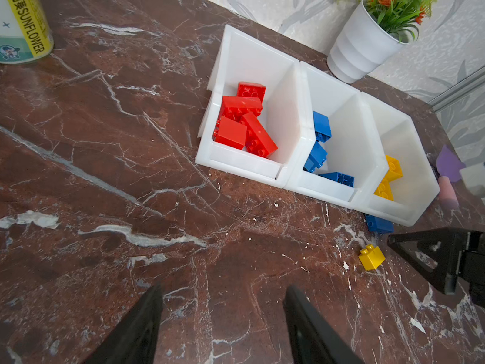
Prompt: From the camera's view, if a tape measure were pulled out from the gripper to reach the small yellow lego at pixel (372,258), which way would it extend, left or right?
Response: right

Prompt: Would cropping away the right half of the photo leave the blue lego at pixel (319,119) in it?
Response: no

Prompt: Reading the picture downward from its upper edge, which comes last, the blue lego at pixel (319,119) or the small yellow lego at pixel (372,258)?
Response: the small yellow lego

